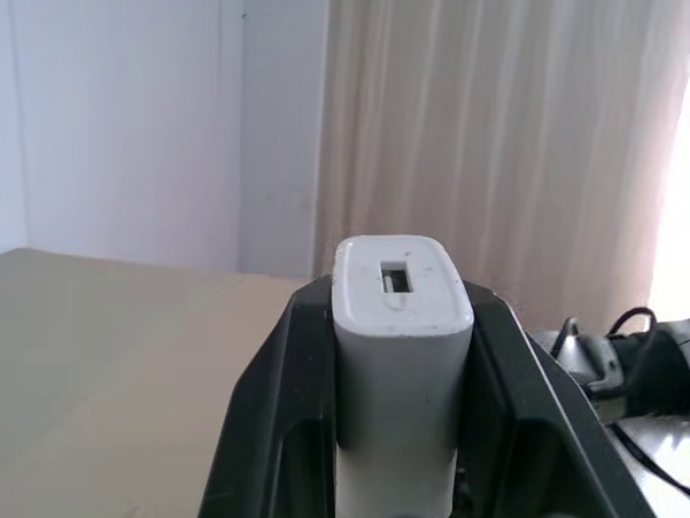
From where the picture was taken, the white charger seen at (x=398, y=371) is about 6.8 centimetres away.
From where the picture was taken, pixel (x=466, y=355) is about 7.0 centimetres away.
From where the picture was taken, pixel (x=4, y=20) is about 73.7 centimetres away.
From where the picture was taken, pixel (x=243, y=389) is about 6.2 centimetres away.
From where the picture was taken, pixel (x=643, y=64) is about 126.0 centimetres away.
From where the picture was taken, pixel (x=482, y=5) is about 131.8 centimetres away.
